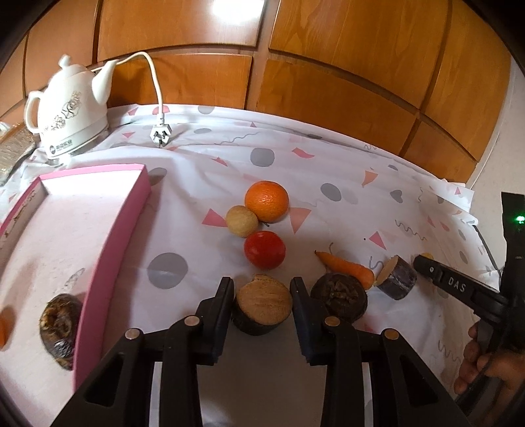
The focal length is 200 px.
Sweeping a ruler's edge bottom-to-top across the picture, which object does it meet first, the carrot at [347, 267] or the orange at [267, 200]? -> The carrot
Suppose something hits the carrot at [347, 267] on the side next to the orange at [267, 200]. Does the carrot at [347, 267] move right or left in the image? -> Right
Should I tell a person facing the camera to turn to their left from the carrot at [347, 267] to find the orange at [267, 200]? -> No
